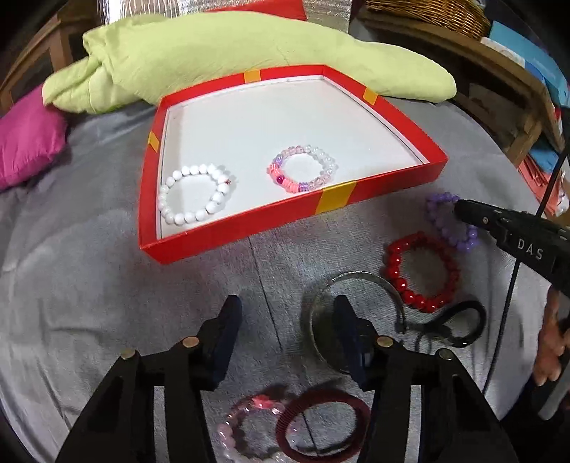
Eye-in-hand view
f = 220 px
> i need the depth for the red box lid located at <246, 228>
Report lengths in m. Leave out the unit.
0.139
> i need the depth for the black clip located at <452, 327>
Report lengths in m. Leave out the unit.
0.110
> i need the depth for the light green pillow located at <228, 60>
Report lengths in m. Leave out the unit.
0.229
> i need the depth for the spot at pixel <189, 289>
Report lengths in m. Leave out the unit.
0.127
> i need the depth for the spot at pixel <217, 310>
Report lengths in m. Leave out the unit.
0.121
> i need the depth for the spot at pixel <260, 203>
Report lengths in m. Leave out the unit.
0.160
